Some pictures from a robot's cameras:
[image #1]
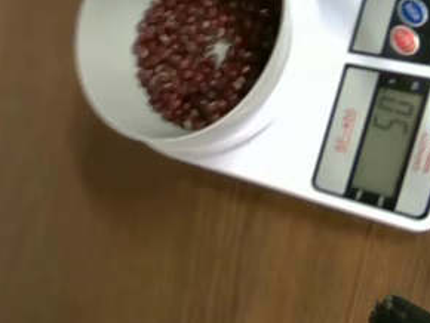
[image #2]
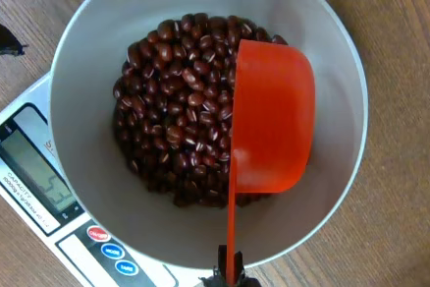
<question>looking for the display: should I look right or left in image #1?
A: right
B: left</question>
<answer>A</answer>
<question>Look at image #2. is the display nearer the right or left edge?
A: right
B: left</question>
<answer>B</answer>
